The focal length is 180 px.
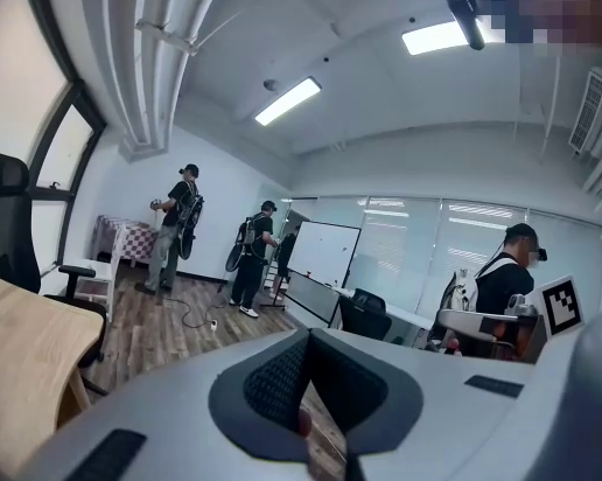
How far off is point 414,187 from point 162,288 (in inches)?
153.69

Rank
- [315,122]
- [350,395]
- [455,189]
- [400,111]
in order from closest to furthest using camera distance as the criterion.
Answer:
[350,395] < [455,189] < [400,111] < [315,122]

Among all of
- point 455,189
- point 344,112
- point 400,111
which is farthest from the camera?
point 344,112

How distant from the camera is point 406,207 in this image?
7.229ft

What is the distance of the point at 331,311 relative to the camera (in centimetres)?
220.8

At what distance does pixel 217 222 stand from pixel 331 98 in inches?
115.09

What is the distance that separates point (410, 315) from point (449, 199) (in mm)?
1520

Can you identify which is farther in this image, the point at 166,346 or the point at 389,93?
the point at 389,93

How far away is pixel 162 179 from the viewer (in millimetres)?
2495

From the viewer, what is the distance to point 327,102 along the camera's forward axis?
231.6 cm

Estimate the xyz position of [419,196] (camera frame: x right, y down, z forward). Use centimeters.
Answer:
(159.9, -60.1, 207.7)

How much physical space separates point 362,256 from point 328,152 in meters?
2.46

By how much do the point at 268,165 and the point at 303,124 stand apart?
118.8 centimetres

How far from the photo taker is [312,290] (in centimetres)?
255.2

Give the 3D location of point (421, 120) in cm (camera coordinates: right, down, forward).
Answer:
(174.7, -176.6, 197.5)

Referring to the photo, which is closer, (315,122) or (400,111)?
(400,111)

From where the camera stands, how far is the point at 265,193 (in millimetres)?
3801

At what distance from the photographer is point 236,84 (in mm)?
2260

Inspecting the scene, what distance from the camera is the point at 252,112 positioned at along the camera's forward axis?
9.423 ft

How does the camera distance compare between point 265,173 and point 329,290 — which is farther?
point 265,173

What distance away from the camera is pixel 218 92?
2492 mm

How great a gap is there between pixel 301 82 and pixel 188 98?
2.45 m

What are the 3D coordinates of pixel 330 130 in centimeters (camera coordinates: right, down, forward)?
(54.0, -205.9, 295.1)
